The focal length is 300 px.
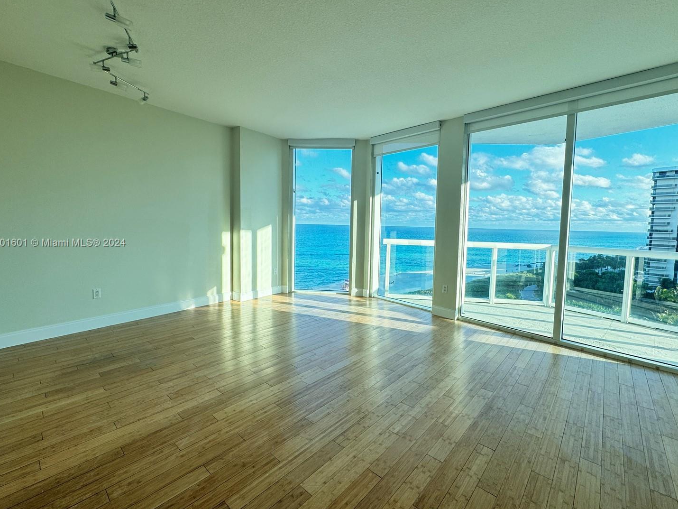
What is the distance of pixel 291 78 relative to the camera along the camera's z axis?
3092 millimetres

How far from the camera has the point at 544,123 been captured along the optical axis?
3455 mm

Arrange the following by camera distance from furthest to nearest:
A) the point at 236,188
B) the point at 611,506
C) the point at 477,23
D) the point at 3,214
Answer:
1. the point at 236,188
2. the point at 3,214
3. the point at 477,23
4. the point at 611,506

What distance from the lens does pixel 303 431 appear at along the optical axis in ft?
6.64

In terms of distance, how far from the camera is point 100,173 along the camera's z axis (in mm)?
3759

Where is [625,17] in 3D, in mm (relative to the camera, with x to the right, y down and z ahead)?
(1976, -1634, 1940)

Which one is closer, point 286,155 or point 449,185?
point 449,185

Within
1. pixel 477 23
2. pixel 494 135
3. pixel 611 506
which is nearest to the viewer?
pixel 611 506

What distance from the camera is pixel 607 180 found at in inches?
122

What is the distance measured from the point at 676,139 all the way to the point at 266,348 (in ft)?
14.9

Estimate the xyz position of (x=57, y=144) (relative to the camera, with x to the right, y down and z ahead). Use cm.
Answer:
(-305, -120, 343)

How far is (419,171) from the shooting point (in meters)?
4.90

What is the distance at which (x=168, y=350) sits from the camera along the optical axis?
3297 mm

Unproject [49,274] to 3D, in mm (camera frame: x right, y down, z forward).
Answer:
(-3134, 214, 3485)

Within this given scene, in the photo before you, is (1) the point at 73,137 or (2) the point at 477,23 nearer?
(2) the point at 477,23

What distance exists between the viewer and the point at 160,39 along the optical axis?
248 cm

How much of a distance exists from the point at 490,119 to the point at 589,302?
250 centimetres

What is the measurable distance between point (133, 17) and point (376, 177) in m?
3.89

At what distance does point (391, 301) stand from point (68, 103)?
16.7 ft

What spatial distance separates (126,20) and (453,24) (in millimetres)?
2305

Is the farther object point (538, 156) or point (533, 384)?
point (538, 156)

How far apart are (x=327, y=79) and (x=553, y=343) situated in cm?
388

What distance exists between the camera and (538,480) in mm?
1616
